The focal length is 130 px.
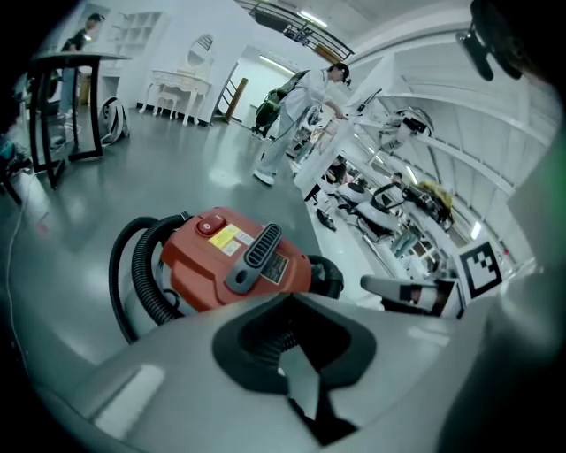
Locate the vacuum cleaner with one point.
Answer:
(235, 261)

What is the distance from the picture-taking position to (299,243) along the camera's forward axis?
1018mm

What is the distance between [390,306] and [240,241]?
267 mm

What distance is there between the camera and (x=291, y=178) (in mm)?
2074

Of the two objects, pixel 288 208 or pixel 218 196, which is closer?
pixel 218 196

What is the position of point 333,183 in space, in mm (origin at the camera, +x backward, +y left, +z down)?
(-2211, -836, -760)

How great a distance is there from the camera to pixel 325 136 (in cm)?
150.6

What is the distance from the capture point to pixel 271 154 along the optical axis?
1.362m

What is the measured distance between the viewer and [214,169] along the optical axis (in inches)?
44.00

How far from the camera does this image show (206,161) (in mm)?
1136

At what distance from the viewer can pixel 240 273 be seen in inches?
6.29

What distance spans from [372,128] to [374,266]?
1.339 metres

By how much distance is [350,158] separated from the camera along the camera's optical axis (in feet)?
3.804

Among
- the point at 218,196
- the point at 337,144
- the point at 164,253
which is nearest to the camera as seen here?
the point at 164,253

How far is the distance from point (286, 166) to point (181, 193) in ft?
6.990

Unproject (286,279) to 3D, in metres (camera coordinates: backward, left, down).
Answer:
(-0.215, 0.000, 0.088)

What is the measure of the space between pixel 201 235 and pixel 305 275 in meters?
0.198

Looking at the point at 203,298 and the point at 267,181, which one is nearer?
the point at 203,298

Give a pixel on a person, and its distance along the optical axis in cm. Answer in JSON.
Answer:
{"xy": [296, 106], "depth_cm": 111.0}
